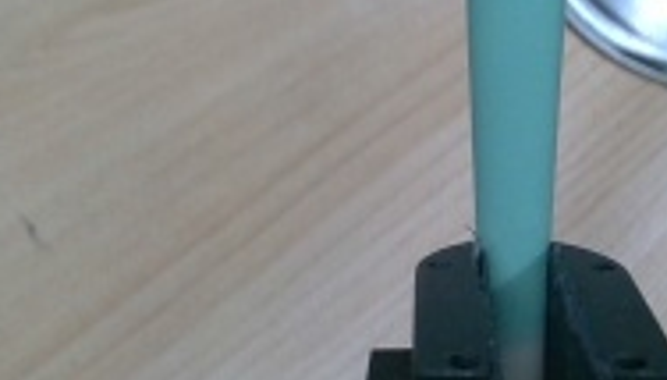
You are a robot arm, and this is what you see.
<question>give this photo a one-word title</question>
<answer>grasped</answer>
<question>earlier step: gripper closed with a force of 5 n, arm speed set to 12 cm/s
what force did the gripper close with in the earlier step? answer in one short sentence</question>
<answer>the gripper closed with a force of 5 n.</answer>
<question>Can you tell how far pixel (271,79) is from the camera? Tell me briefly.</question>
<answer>Measured from the camera, pixel (271,79) is 273mm away.</answer>
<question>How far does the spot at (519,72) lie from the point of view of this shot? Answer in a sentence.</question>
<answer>The camera sees the spot at (519,72) at a depth of 85mm.</answer>
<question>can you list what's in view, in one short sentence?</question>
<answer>there's a teal stick-like handle held between black gripper jaws, a wood-grain surface, and part of a shiny silver object.</answer>
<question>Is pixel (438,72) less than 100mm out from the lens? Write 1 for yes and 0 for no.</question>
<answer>0</answer>
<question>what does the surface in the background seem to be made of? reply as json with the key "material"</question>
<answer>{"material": "wood"}</answer>
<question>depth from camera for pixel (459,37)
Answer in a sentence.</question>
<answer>Relative to the camera, pixel (459,37) sits at a depth of 269mm.</answer>
